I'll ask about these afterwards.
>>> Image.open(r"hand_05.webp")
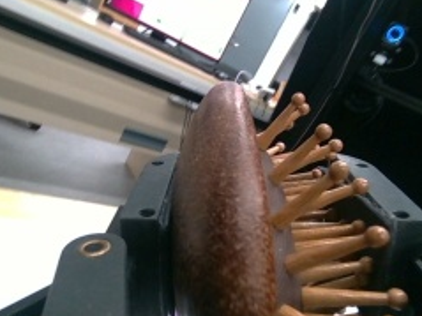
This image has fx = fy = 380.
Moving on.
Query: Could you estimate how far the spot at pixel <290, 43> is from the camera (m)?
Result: 5.12 meters.
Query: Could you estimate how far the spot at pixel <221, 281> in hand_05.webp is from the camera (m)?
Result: 0.06 meters.
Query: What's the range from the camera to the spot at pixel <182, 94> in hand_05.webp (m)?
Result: 1.26 meters.
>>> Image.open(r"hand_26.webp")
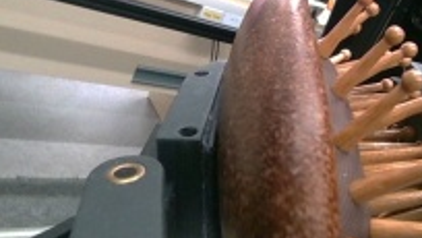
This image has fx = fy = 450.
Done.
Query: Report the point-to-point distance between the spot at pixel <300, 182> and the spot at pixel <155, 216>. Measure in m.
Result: 0.02 meters.
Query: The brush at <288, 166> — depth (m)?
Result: 0.07 meters.
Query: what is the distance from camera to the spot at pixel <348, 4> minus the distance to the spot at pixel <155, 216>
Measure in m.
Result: 1.25 meters.
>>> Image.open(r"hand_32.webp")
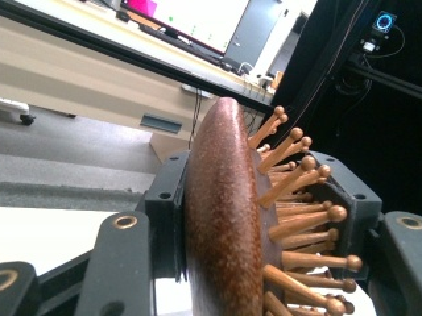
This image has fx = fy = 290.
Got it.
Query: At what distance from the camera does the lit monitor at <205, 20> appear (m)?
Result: 1.55 meters.
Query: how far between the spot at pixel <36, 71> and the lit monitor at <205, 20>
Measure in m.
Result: 0.88 meters.
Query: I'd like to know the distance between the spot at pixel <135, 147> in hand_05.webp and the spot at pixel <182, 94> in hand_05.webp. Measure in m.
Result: 0.50 meters.
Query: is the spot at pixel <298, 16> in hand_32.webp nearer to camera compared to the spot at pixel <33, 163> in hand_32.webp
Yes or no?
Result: No.
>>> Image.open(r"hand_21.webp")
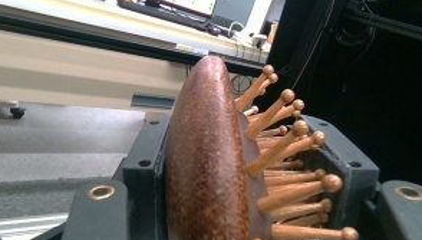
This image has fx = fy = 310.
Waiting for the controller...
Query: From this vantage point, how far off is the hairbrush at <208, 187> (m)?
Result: 0.07 meters.
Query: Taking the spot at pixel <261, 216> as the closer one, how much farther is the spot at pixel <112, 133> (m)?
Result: 1.74 meters.
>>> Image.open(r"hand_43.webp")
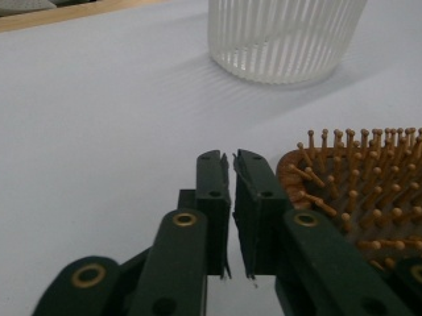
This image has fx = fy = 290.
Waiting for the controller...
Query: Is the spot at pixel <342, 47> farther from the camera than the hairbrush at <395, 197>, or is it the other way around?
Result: The spot at pixel <342, 47>.
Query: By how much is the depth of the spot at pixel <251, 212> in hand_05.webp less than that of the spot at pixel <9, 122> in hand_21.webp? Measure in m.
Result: 1.49 meters.
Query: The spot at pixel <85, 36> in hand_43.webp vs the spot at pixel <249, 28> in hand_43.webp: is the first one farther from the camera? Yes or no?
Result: Yes.
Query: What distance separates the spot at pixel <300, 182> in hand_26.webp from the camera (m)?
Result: 0.07 meters.
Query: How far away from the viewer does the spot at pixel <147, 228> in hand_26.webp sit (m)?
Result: 0.06 meters.
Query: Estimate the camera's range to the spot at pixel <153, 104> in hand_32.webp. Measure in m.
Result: 1.37 meters.
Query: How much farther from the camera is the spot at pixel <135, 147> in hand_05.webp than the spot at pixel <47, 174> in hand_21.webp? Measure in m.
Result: 0.34 meters.
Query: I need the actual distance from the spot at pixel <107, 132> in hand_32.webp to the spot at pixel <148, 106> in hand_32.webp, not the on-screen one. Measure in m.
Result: 0.69 meters.
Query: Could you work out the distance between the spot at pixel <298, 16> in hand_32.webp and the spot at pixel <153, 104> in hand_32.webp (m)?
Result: 4.32 meters.
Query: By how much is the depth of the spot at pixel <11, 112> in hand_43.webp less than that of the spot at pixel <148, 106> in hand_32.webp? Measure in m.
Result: 1.16 meters.
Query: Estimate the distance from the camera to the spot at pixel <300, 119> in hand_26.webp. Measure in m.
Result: 0.07 meters.
